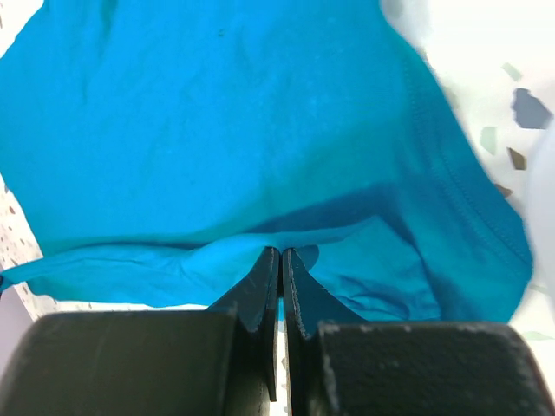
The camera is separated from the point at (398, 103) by 18.6 cm.
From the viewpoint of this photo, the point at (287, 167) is 24.0 cm away.
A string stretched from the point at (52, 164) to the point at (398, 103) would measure 42.6 cm.
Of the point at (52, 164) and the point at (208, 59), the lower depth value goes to the point at (208, 59).
